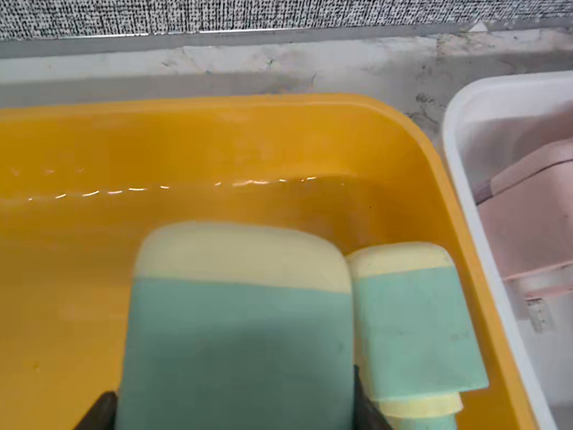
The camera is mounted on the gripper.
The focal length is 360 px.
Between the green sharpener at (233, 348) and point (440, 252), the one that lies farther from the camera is point (440, 252).
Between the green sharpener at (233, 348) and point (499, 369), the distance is 6.1 inches.
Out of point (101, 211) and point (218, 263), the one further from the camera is point (101, 211).
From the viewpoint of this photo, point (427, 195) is 8.6 inches away.
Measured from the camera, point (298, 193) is 10.4 inches away.
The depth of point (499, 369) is 7.2 inches.
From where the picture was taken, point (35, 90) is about 10.0 inches away.
